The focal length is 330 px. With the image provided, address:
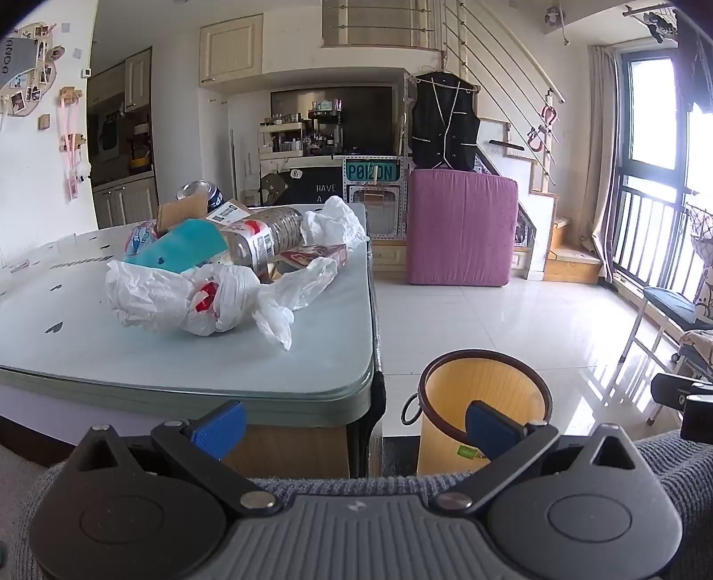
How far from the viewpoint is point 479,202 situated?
194.2 cm

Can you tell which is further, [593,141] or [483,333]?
[593,141]

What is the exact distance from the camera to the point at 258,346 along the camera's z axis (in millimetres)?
229

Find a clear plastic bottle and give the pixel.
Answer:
[263,239]

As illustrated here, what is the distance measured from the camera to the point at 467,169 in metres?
1.96

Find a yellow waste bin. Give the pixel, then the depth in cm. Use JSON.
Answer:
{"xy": [456, 390], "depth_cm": 67.9}

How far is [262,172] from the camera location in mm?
2175

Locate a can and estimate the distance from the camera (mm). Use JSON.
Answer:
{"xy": [198, 190], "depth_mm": 457}

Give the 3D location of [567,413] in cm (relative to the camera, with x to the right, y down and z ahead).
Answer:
(88.4, 37.1, 114.8)

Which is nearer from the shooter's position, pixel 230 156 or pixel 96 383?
pixel 96 383

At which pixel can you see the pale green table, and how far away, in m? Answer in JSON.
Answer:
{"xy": [187, 375], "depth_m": 0.201}

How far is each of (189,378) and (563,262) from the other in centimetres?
275.2

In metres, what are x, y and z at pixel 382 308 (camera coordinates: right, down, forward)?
(0.153, -0.094, 1.940)

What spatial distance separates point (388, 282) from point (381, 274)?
154 millimetres

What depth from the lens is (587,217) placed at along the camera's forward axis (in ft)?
7.70

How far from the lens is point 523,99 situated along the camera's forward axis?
1.71 metres

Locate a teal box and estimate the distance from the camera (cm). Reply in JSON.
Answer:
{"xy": [187, 248], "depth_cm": 26.1}

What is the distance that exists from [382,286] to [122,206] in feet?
7.47

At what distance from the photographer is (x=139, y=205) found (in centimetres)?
218.8

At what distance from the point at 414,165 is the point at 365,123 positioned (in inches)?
26.11

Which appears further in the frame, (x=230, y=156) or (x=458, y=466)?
(x=230, y=156)

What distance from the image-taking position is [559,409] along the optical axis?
3.840 feet
